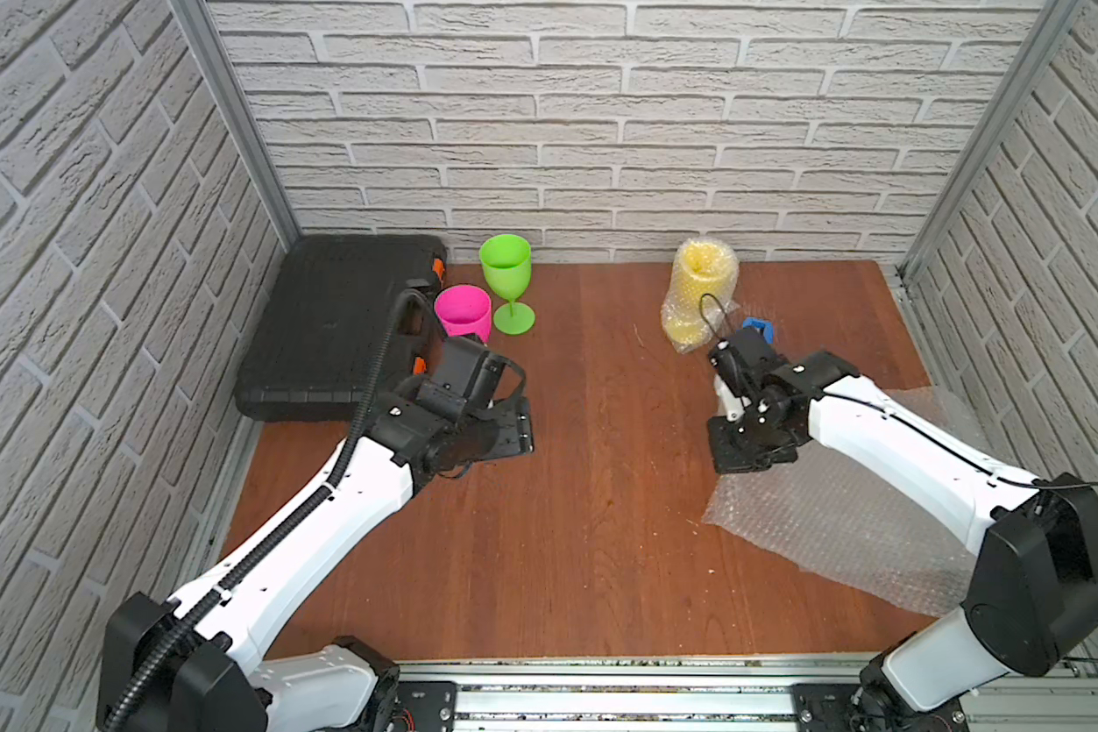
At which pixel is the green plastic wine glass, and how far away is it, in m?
(507, 259), 1.043 m
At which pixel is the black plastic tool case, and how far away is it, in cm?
(343, 329), 103.9 cm
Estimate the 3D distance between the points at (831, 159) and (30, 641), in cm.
124.5
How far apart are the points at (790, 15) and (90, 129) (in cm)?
89.6
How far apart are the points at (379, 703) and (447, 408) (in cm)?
32.6
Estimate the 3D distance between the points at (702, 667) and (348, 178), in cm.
94.9
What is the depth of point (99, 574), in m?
0.736
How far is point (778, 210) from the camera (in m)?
1.178
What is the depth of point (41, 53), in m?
0.637
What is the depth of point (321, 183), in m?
1.128
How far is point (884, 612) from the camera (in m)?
0.835
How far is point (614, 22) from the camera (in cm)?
90.1
